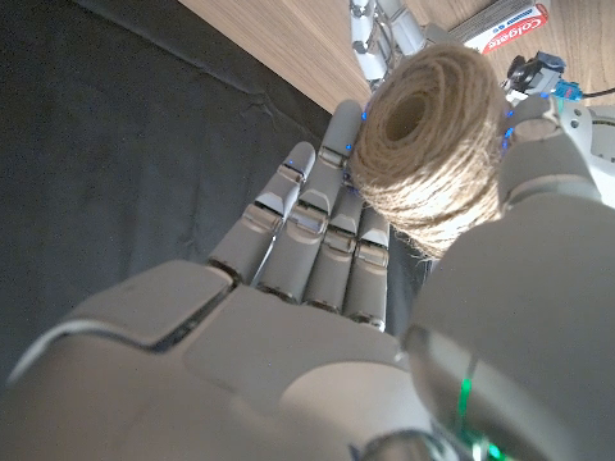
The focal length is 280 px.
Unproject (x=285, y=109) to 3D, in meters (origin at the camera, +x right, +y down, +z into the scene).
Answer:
(-0.045, -0.243, 0.638)

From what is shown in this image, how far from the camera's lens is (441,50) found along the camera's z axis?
0.104 meters

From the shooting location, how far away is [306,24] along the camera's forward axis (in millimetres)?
473

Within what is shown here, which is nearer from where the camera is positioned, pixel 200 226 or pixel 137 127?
pixel 137 127

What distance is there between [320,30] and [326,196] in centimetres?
45.4

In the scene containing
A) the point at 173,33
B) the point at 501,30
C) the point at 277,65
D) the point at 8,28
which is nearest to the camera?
the point at 501,30

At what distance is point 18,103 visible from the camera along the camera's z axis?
0.412 m

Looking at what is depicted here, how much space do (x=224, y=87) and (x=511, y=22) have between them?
1.506 ft

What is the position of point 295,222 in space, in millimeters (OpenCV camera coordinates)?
(-4, -3, 118)

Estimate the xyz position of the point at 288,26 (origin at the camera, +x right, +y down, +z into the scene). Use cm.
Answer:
(-2.7, -31.2, 48.7)

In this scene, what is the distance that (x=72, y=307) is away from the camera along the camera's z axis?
46.1cm

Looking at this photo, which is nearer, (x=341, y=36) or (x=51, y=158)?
(x=51, y=158)

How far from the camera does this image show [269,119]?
0.616 meters

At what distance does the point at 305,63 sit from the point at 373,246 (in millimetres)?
541

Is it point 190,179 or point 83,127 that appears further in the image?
point 190,179

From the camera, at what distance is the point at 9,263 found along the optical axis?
0.420 metres

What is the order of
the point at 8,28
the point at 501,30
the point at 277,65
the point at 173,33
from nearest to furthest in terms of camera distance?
the point at 501,30
the point at 8,28
the point at 173,33
the point at 277,65

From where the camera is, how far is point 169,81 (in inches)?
19.86

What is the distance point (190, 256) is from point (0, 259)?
0.226 metres

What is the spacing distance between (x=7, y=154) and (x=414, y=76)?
1.699ft

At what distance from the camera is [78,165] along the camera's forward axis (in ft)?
1.477

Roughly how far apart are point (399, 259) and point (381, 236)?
2.924 feet

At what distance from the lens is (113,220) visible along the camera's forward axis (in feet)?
1.569
